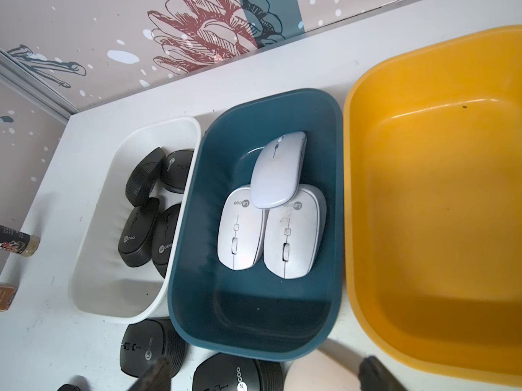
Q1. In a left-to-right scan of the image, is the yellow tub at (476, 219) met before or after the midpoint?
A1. after

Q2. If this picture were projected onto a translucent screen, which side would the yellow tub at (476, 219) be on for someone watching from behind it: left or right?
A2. left

